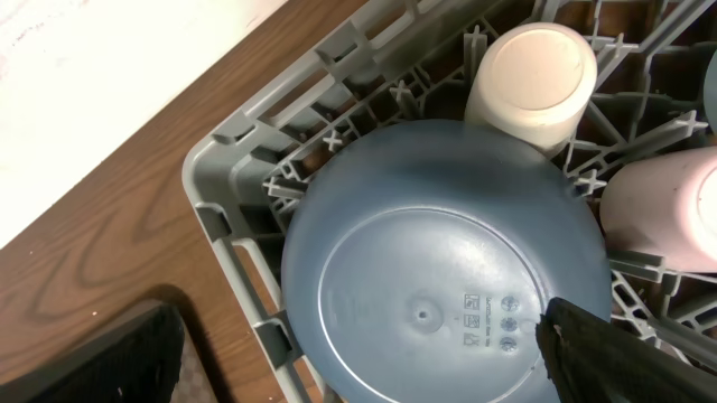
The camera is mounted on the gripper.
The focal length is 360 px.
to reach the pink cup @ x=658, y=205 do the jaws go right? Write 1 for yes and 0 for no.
1
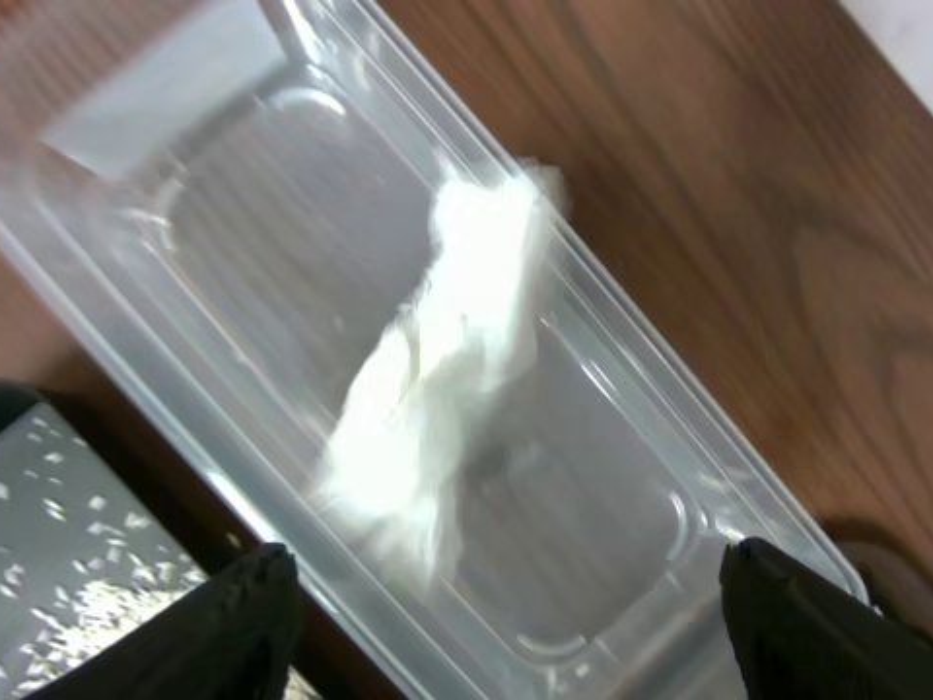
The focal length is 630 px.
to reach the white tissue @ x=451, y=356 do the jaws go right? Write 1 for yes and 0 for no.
0
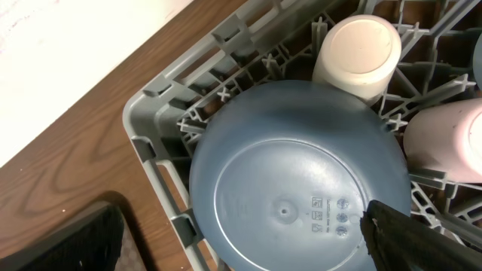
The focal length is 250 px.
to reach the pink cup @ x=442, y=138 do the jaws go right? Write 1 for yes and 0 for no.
1
